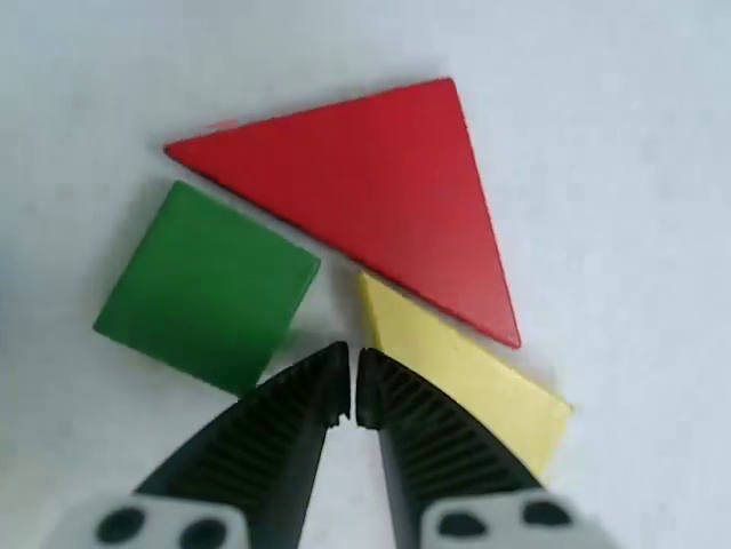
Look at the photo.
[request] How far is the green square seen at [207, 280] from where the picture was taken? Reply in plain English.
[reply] From where the picture was taken, the green square seen at [207, 280] is about 10.8 centimetres away.
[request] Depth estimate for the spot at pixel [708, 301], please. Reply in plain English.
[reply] From where the picture was taken, the spot at pixel [708, 301] is about 15.5 centimetres away.
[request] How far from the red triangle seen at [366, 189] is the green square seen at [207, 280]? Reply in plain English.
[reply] In the real scene, the green square seen at [207, 280] and the red triangle seen at [366, 189] are separated by 4.0 centimetres, point to point.
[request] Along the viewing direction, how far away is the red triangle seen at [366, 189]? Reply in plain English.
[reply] The distance from the camera to the red triangle seen at [366, 189] is 11.7 centimetres.
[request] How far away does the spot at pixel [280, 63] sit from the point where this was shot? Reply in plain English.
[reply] The distance between the lens and the spot at pixel [280, 63] is 11.7 centimetres.
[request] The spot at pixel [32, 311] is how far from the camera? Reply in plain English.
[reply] The z-distance from the camera to the spot at pixel [32, 311] is 10.8 centimetres.
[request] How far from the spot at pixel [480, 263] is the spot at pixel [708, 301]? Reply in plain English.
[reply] The estimated distance from the spot at pixel [480, 263] to the spot at pixel [708, 301] is 8.0 centimetres.
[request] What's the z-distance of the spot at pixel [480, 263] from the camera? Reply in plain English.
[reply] The distance from the camera to the spot at pixel [480, 263] is 12.7 centimetres.
